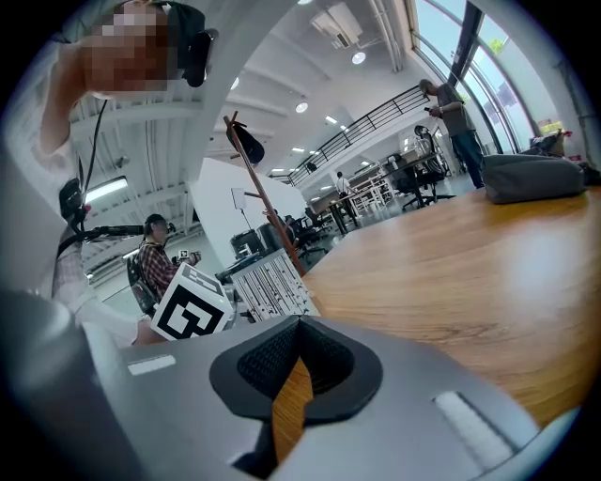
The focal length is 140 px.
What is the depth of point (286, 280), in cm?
20.9
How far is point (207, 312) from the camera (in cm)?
10.9
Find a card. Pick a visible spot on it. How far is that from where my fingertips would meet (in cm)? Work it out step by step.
Where the fingertips would meet: at (291, 308), depth ≈ 10.7 cm
Card: at (273, 279), depth ≈ 20.4 cm
Forward = object depth - fingertip depth = 20.4 - 10.7 = 9.7 cm
Right of the fingertips ≈ -3.3 cm
Down from the fingertips ≈ 0.2 cm
Distance = √(forward² + right² + down²) = √(9.7² + (-3.3)² + 0.2²) = 10.2 cm
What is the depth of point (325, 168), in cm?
570.2
